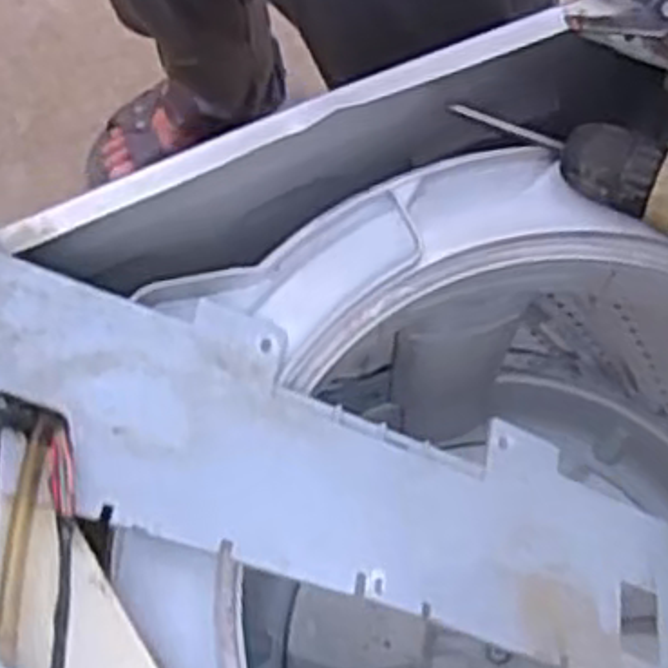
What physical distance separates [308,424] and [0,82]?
1.134 m

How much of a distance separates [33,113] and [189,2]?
2.499 ft

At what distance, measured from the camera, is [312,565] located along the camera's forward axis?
20.29 inches

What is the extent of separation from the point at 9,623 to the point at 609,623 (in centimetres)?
28.4

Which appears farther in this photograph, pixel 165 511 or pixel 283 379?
pixel 283 379

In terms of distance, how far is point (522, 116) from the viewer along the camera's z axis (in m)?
0.697

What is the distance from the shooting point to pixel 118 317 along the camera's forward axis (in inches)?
20.87

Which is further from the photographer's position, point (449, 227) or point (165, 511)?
point (449, 227)

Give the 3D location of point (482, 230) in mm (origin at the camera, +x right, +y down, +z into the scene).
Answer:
(77, -53, 590)

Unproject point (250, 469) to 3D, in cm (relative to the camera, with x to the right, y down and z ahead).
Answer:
(-3.6, 6.0, 52.2)

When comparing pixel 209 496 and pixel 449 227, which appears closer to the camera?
pixel 209 496

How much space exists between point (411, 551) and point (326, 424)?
0.070m

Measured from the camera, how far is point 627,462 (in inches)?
37.52

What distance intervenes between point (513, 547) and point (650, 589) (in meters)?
0.090

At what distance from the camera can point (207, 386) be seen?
1.745ft

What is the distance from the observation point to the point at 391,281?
0.583 m

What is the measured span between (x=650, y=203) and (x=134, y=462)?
0.876 feet

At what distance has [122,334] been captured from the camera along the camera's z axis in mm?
527

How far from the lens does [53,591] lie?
0.476m

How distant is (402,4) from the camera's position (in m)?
0.632

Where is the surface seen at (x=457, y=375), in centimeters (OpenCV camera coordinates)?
(10.0, 3.3, 92.7)
